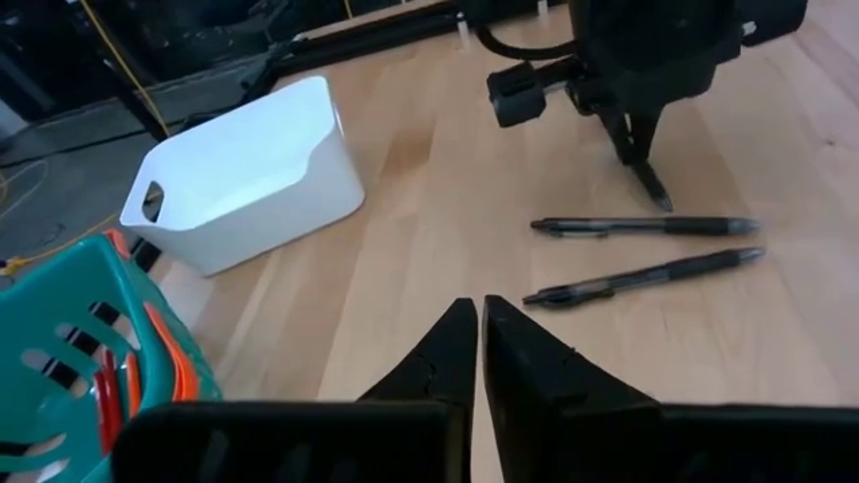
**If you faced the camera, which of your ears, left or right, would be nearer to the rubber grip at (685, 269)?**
Left

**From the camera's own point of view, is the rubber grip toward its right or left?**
Right

